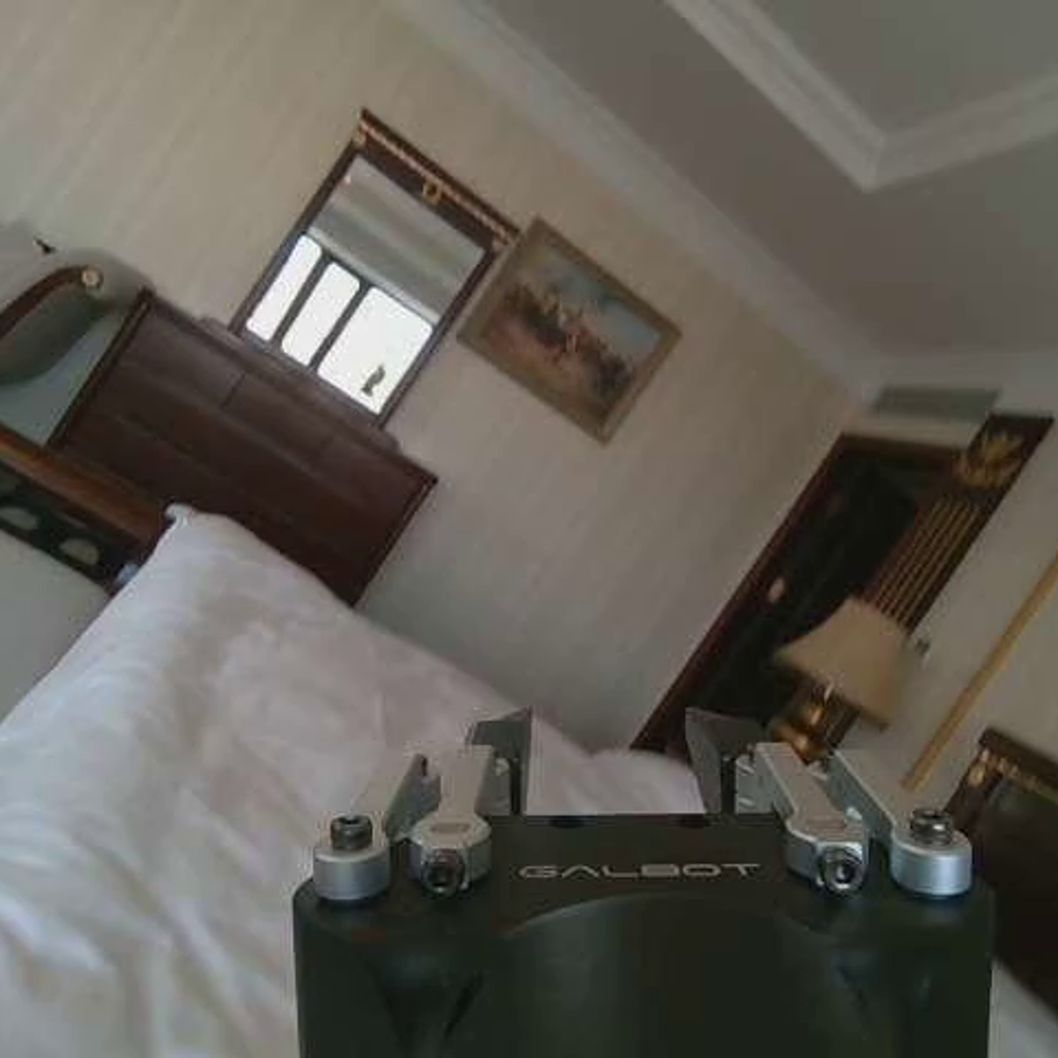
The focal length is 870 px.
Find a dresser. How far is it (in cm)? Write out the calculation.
Pixel: (192, 413)
Edge pixels: (99, 366), (406, 526)
Size in pixels = √((406 − 99)² + (526 − 366)²) = 346 px
True size ≈ 113.8 cm
Depth = focal length × true size / size in pixels = 870 × 113.8 / 346 = 286.1 cm
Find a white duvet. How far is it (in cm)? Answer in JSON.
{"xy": [89, 904], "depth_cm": 54.2}
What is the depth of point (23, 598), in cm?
128.4
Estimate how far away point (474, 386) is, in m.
3.650
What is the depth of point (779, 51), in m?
2.697
